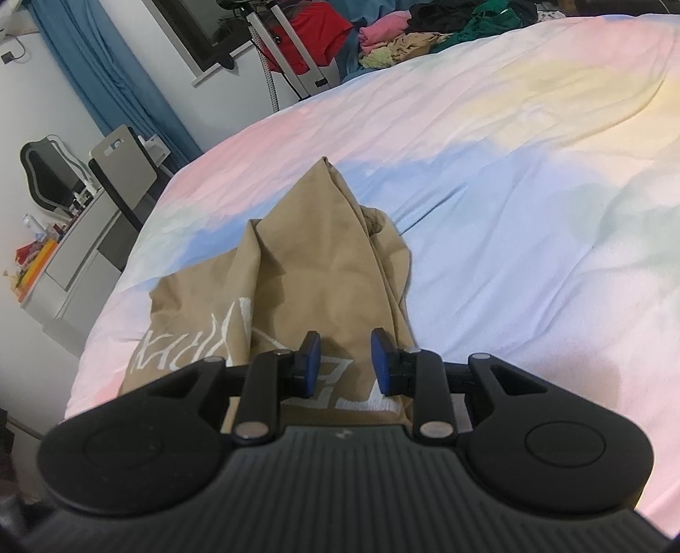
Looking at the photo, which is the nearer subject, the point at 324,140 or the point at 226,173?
the point at 324,140

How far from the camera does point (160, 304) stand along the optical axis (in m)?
0.230

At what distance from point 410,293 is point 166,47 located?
6.476 ft

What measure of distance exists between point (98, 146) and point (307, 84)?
3.142 ft

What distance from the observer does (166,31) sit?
47.66 inches

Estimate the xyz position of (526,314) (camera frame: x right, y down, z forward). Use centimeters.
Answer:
(10.6, 2.9, 16.1)

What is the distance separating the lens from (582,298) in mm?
147

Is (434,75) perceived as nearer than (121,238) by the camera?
Yes

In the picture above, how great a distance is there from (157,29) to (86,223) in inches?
46.42

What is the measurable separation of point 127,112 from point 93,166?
2.422 feet

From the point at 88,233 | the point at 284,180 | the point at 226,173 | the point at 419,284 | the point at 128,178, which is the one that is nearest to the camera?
the point at 419,284

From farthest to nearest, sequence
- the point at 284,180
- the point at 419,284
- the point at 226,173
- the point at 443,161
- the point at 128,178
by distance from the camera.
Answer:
1. the point at 128,178
2. the point at 226,173
3. the point at 284,180
4. the point at 443,161
5. the point at 419,284

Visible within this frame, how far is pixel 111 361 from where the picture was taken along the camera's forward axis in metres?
0.328

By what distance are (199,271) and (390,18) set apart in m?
1.379

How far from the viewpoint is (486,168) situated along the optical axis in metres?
0.244

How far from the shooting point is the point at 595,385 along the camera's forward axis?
116 mm

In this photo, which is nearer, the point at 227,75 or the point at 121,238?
the point at 121,238

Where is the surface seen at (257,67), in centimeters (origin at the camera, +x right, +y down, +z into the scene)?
(-47.2, -106.3, 141.3)

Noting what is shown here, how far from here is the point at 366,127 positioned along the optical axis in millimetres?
385

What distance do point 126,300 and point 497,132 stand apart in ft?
1.811

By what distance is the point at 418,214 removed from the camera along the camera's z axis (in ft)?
0.807

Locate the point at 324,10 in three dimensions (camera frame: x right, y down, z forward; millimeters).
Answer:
(-83, -996, 937)

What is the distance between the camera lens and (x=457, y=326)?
178mm
